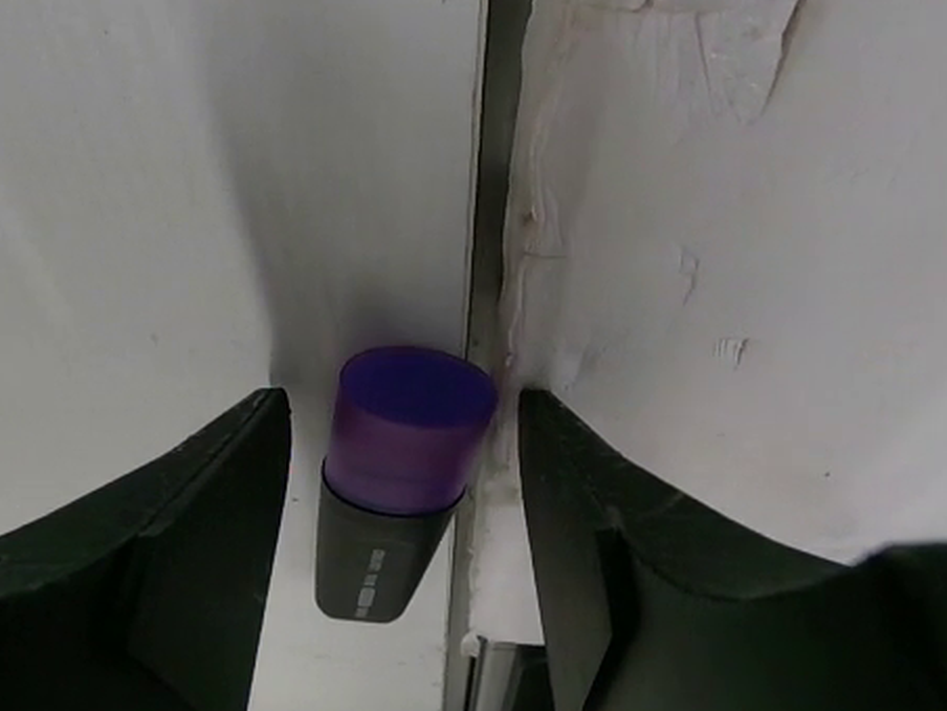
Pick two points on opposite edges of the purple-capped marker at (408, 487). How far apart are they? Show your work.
Actual size ≈ 2.4 cm
Opposite edges: (324, 472), (460, 497)
Size in pixels = sqrt((460 - 324)^2 + (497 - 472)^2) = 138 px
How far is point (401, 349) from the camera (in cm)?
13.8
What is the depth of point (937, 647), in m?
0.032
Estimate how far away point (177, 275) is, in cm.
13.0
